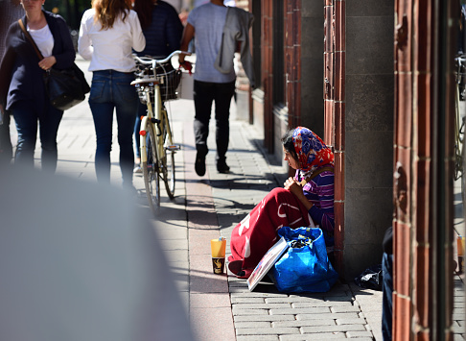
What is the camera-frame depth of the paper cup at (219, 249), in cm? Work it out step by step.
Edges: (218, 238), (218, 258)
Physical span across the view: about 12.8 cm
Span in the image = 258 - 238 = 20 px
Focal length: about 1560 px
Distance = focal length * physical span / span in the image = 1560 * 12.8 / 20 = 998.4 cm
